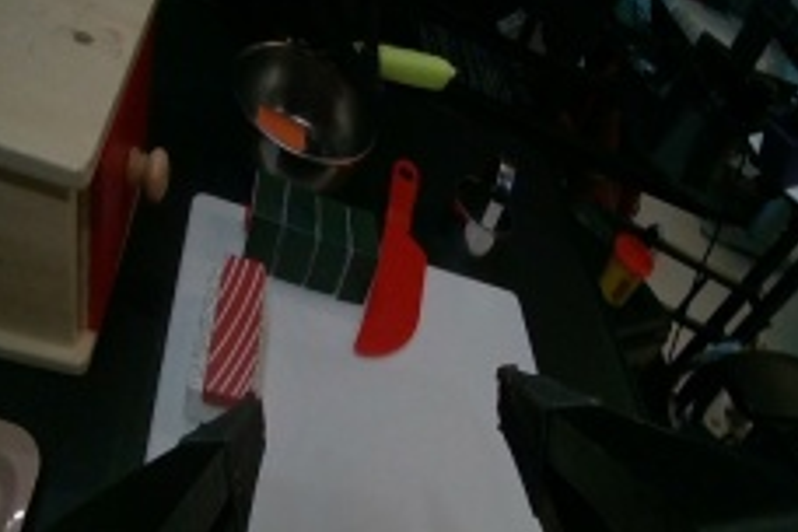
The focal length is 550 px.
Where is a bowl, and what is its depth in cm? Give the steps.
Position in the image: (313, 124)
Edges: (284, 42), (334, 184)
Size in pixels = √((334 − 284)² + (184 − 42)²) = 151 px
Actual size ≈ 11.5 cm
Distance from the camera = focal length × actual size ÷ size in pixels = 550 × 11.5 ÷ 151 = 41.9 cm
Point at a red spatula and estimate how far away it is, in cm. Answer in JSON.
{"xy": [390, 320], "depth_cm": 39.1}
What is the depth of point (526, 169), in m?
0.590
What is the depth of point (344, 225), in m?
0.371
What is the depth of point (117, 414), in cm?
28.8
